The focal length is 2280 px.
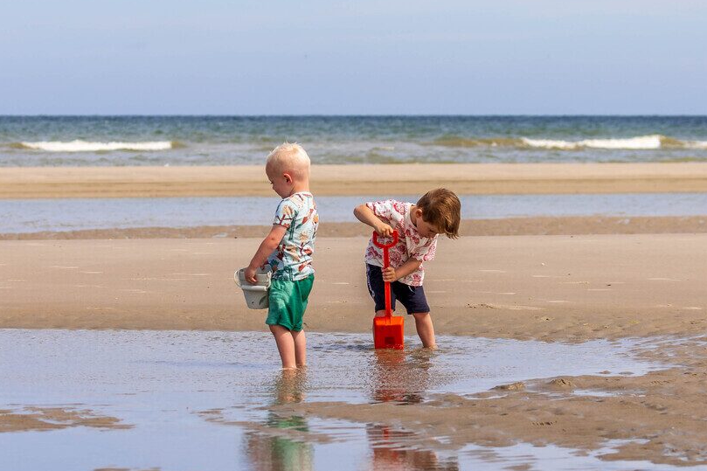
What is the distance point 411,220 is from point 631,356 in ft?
4.68

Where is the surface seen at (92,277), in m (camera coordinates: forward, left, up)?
(18.59, 2.13, -0.34)

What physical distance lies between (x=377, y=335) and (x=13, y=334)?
7.86 feet

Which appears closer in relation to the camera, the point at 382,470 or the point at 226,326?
the point at 382,470

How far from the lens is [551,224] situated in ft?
98.5

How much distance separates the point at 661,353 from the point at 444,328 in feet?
7.84

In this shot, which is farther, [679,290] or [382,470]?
[679,290]

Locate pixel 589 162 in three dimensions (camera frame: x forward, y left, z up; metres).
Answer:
(71.83, -7.42, 2.28)

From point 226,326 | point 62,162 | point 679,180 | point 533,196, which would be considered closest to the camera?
point 226,326

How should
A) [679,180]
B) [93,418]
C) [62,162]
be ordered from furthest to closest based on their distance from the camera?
[62,162] > [679,180] > [93,418]

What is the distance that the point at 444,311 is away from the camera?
15354mm

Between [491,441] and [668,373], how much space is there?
9.23 ft

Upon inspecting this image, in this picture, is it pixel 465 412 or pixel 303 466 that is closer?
pixel 303 466

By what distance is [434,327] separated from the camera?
14495 mm

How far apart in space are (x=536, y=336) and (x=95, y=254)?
864cm

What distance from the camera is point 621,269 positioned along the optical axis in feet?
63.2

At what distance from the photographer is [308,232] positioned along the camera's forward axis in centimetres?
1160

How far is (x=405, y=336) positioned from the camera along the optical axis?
1406cm

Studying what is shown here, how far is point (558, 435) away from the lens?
27.7 ft

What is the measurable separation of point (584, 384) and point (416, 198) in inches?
1221

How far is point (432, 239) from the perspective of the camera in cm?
1274

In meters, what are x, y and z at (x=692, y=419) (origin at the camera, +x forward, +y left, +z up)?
(8.81, -1.31, -0.71)

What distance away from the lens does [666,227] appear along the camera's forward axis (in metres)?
29.2
